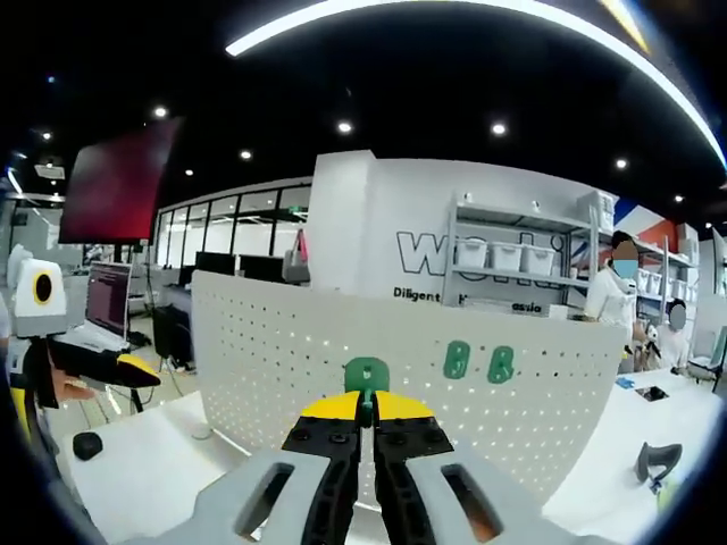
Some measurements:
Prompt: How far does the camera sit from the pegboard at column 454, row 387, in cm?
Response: 23.6

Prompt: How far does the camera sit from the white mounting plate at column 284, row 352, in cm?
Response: 30.6

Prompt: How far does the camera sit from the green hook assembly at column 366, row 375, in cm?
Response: 12.5

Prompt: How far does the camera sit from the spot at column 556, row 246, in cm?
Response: 213.1

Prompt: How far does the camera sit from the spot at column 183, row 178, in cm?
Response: 376.6

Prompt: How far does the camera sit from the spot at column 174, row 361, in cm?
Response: 176.0

